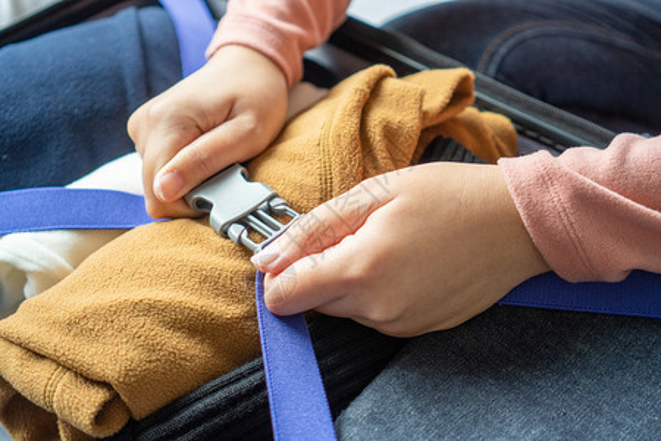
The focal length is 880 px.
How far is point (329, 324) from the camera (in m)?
0.51
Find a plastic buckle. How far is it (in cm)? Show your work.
Location: (241, 206)
Opposite edges: (194, 188), (288, 225)
Size in the image = √((288 - 194)² + (225 - 188)²) = 101 px
Actual size ≈ 6.0 cm
Distance from the camera = focal length · actual size / size in the image = 880 · 6.0 / 101 = 52.3 cm
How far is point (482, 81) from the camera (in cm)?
66.0
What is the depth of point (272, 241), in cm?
50.1
